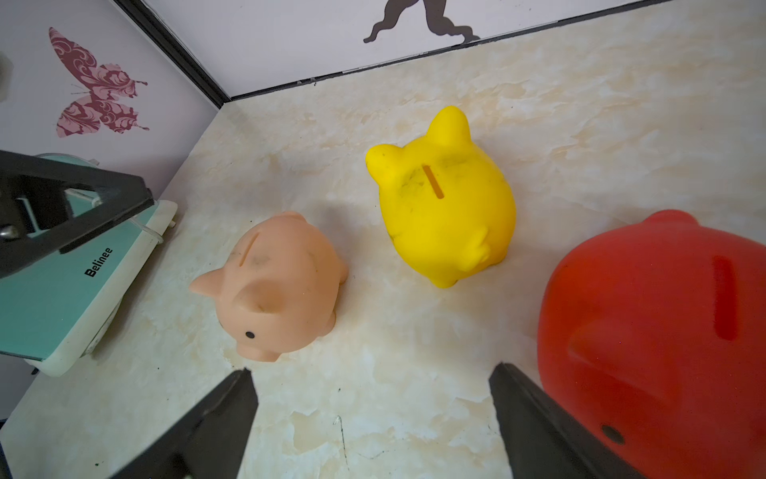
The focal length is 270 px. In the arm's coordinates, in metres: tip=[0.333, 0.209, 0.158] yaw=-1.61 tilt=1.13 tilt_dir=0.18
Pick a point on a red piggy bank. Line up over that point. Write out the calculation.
Red piggy bank: pixel (655, 331)
Going straight down, the gripper lands at: (451, 412)
Error right in the picture ≈ 0.100 m
Error up in the picture ≈ 0.018 m
Picture right, in the arm's axes = (cos(yaw), sin(yaw)) = (cos(-1.61), sin(-1.61)) = (-0.039, -0.999)
Picture up, in the arm's axes = (-sin(yaw), cos(yaw)) = (0.999, -0.039)
Move = error right · picture right + error up · picture up = 0.100 · (-0.039, -0.999) + 0.018 · (0.999, -0.039) = (0.014, -0.101) m
New position = tip + move = (0.333, 0.209) + (0.014, -0.101) = (0.347, 0.108) m
Length of the move = √(0.014² + (-0.101)²) = 0.102 m
Lined up before the move (within 0.02 m)? 0.102 ≥ 0.02, so no
